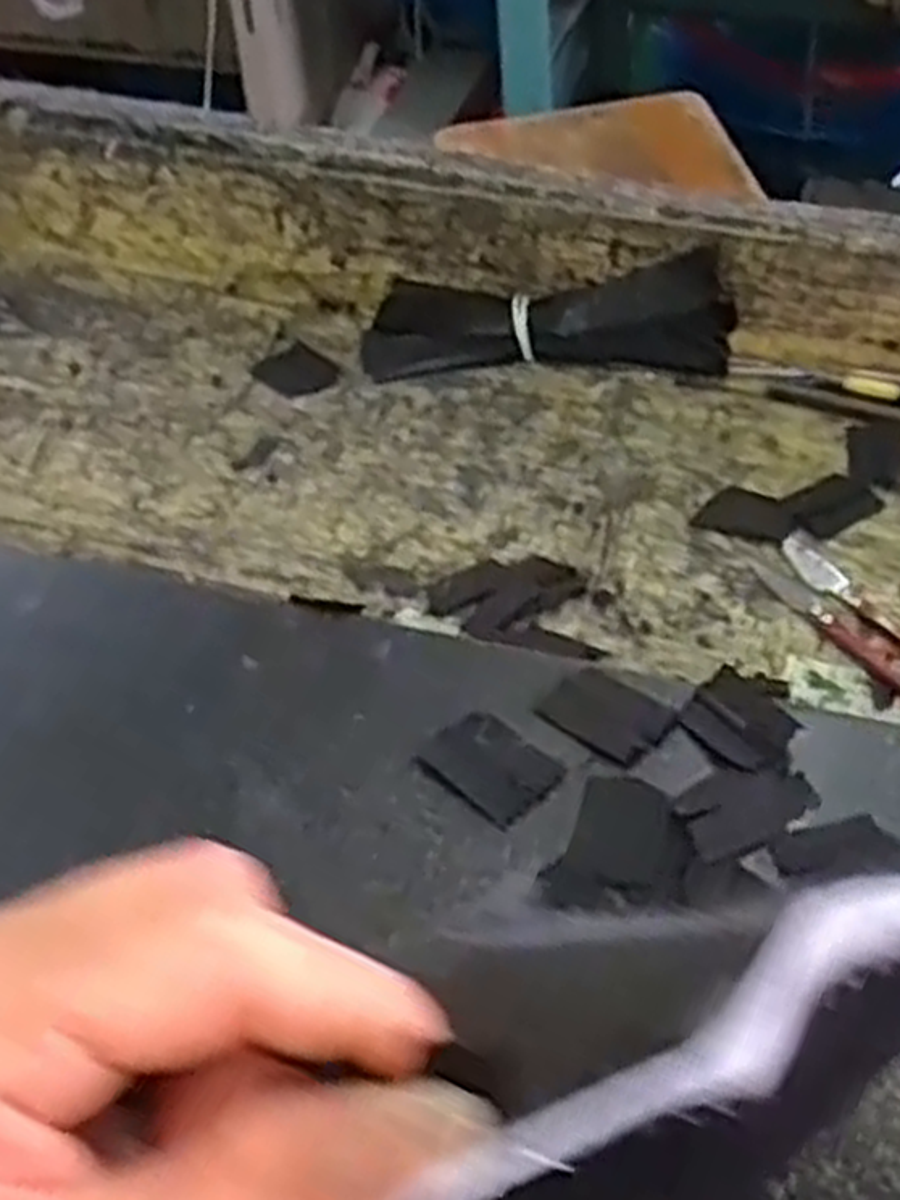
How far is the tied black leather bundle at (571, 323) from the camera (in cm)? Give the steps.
Endpoints: (373, 318), (735, 313)
Physical size ≈ 16.7 cm
Size in pixels = √((735 - 373)² + (318 - 313)²) = 362 px
Focal length ≈ 1260 px
Depth = focal length · physical size / size in pixels = 1260 · 16.7 / 362 = 58.1 cm
